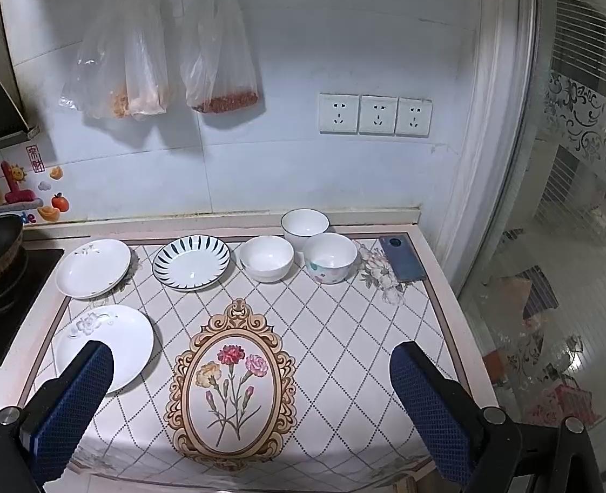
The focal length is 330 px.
**Question:** Work out how far the phone at (401,257) is from the camera's viewpoint.
**Answer:** 795 millimeters.

**Question:** I'd like the distance from the camera to the grey flower at (86,324).
**Answer:** 571 millimeters.

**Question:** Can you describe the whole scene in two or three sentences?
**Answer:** A table with a diamond-patterned, floral covering stands against a pale tiled wall, holding tableware and a dark phone-like object. Plastic bags hang on the wall near a row of sockets, and there is a glass partition on the right. Two dark gripper fingers reach in from the bottom of the view.

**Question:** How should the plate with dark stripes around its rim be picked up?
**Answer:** Grip it gently by the rim and keep it level, as it could chip or break if dropped.

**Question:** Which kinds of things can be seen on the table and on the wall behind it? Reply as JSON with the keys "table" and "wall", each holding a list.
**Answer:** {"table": ["plates", "bowls", "dark phone-like object"], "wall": ["plastic bags", "power sockets", "colourful stickers"]}

